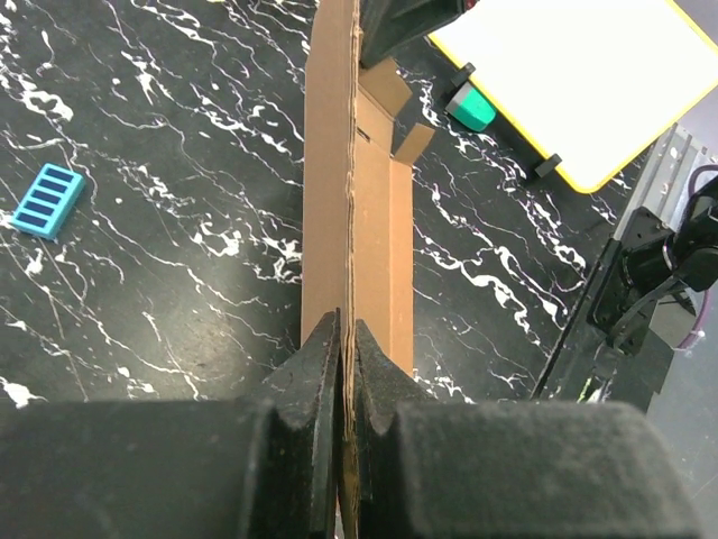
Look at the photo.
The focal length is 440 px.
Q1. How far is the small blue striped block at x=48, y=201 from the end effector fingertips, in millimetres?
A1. approximately 319 millimetres

